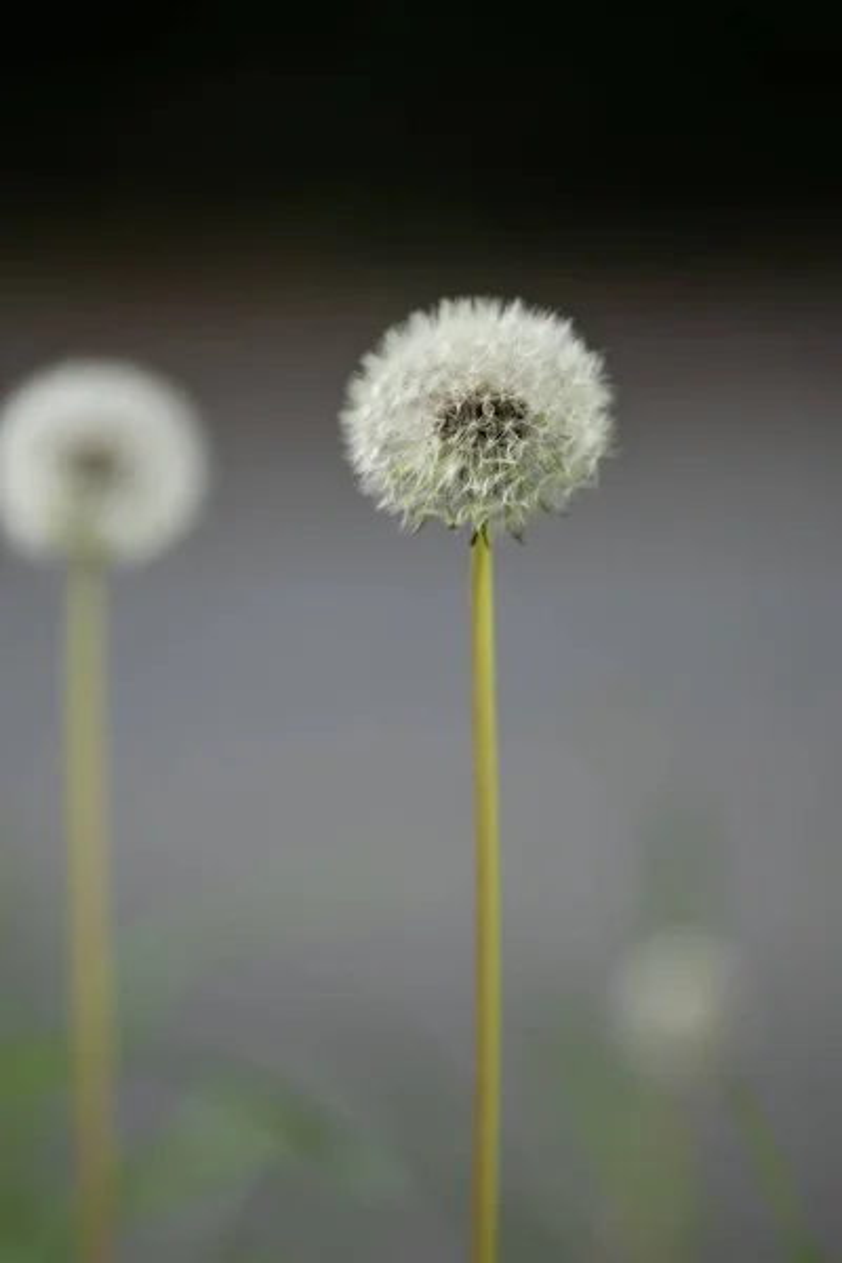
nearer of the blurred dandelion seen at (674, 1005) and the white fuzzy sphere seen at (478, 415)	the white fuzzy sphere
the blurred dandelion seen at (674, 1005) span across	4 centimeters
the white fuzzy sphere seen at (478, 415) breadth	4 centimeters
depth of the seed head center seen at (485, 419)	40 centimeters
